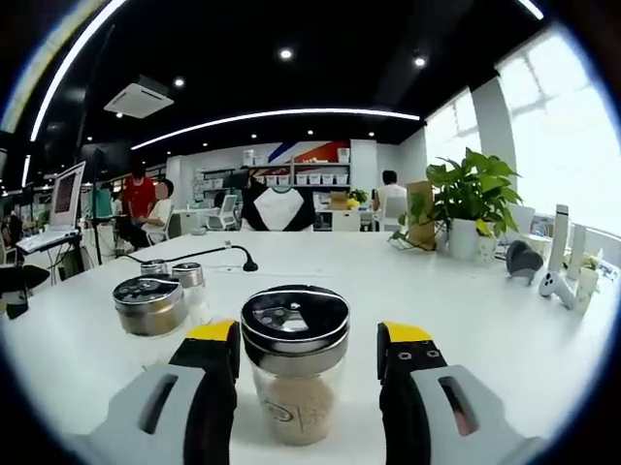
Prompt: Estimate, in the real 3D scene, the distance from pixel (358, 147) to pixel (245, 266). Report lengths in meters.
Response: About 4.99 meters

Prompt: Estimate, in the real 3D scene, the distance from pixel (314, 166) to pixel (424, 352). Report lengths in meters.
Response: About 5.08 meters

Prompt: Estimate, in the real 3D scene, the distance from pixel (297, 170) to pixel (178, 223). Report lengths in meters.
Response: About 3.07 meters

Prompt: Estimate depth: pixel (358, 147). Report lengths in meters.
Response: About 4.73 meters

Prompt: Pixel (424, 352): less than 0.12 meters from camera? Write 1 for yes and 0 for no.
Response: 1

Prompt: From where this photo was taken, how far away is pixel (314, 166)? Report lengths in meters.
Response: About 4.86 meters

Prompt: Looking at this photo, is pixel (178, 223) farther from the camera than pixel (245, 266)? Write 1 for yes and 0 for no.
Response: 1

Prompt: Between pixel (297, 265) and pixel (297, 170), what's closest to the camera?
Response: Pixel (297, 265)

